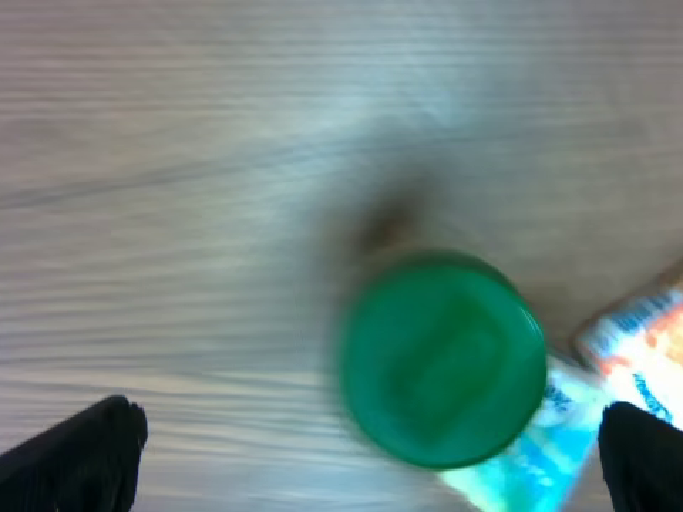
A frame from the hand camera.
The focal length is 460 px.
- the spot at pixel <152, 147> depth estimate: 21.7 centimeters.
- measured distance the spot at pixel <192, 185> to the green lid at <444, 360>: 14.6 centimeters.
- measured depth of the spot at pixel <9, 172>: 22.8 centimeters.
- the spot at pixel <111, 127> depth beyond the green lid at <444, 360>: 8.8 centimeters.
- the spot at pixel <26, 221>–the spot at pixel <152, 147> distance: 7.4 centimeters.
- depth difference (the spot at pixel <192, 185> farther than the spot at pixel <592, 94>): 3.0 centimeters.
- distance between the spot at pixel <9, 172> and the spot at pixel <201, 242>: 9.5 centimeters.
